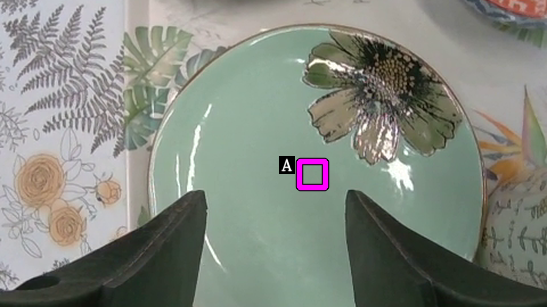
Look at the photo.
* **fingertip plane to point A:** 3.3 in
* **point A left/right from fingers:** 0.9 in to the right
